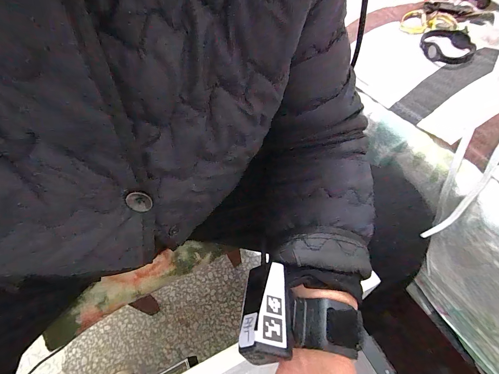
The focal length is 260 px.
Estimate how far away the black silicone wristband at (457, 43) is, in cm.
33.8
